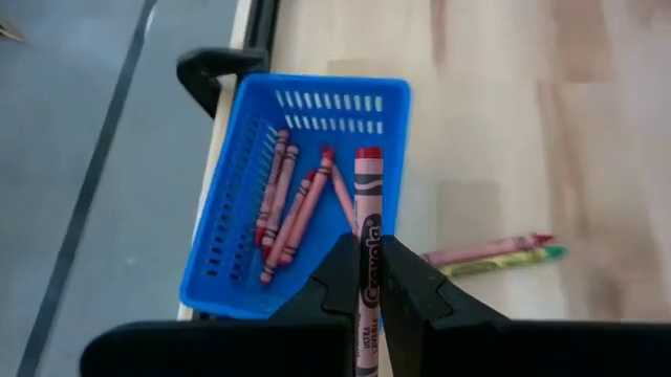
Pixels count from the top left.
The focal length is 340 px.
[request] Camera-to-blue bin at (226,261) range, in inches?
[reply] 8.7 inches
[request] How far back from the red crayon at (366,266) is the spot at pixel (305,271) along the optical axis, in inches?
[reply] 6.0 inches
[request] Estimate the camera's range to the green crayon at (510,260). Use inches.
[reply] 8.4 inches
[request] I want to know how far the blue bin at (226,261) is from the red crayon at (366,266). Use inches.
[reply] 6.3 inches
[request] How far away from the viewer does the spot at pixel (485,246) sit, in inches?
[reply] 8.7 inches
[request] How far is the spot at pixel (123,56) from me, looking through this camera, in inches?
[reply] 61.4 inches
